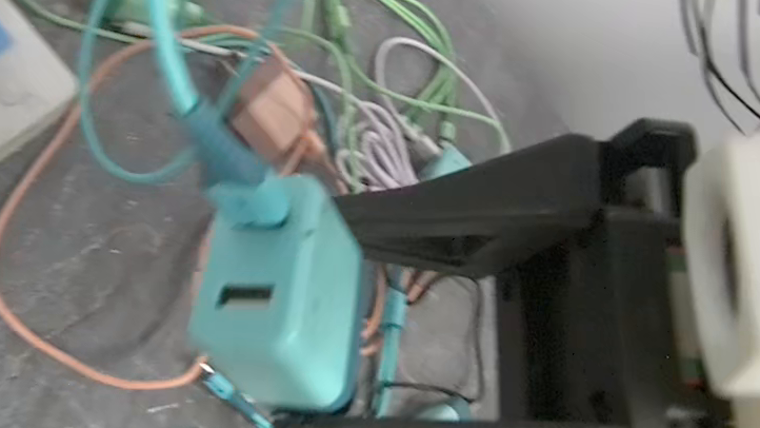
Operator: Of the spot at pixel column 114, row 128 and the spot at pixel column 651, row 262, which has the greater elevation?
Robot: the spot at pixel column 651, row 262
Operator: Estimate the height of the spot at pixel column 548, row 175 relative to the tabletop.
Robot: 0.234 m
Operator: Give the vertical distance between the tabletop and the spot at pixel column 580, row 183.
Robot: 0.238 m
